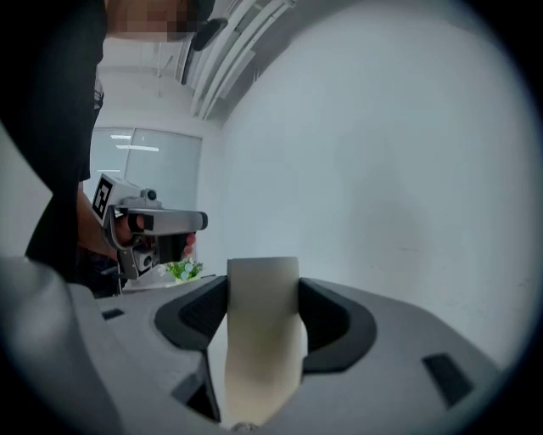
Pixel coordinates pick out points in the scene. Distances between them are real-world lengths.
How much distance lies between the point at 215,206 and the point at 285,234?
1429 mm

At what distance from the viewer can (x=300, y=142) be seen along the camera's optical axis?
1.941ft

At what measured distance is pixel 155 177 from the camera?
1404 millimetres

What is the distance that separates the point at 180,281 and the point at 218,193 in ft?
4.768

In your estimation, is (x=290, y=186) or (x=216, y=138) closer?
(x=290, y=186)

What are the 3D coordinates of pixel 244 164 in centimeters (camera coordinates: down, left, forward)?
(-47.1, 22.3, 108.5)

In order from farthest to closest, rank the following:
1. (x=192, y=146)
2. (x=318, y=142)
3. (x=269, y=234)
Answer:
(x=192, y=146) → (x=269, y=234) → (x=318, y=142)

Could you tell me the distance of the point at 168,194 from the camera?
60.45 inches

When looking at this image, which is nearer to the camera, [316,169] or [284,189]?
[316,169]

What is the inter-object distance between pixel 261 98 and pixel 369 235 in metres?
1.279

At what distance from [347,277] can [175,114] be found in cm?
266.2

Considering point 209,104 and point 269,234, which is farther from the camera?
point 209,104

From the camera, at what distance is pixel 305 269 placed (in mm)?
578

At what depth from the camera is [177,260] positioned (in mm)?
165

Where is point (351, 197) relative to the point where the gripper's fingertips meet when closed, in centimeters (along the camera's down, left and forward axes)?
(-12.4, -30.4, 31.0)

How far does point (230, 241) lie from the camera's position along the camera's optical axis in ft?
4.384

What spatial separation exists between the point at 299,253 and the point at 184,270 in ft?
1.934

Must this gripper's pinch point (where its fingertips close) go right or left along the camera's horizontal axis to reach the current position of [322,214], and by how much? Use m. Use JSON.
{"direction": "right", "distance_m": 0.229}

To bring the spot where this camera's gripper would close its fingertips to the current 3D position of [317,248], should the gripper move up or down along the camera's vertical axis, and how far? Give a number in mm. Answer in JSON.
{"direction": "down", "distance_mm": 83}

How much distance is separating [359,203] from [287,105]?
73.2cm

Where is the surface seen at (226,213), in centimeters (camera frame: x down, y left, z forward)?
(-4.1, 51.6, 147.0)

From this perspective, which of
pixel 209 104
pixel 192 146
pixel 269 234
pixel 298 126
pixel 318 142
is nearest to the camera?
pixel 318 142

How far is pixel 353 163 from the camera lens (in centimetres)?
40.2

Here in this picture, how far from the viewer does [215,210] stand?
178.5 centimetres

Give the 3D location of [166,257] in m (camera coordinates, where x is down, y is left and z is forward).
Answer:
(0.060, 0.154, 0.157)

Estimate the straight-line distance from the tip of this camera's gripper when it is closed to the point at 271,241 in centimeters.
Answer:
67.4

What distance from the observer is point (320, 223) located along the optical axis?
0.522 metres
